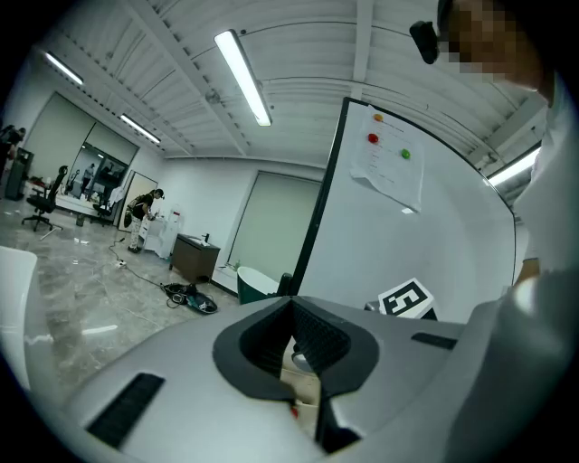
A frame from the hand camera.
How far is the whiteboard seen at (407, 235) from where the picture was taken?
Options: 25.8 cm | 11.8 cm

25.8 cm

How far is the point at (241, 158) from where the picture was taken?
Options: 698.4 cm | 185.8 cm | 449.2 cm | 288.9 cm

288.9 cm

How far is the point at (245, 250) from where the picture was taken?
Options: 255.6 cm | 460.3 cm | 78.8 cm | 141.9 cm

255.6 cm

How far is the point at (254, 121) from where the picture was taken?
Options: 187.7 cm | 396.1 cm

187.7 cm

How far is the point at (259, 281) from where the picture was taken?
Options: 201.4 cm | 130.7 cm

201.4 cm

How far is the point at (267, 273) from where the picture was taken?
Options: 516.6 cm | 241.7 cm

241.7 cm

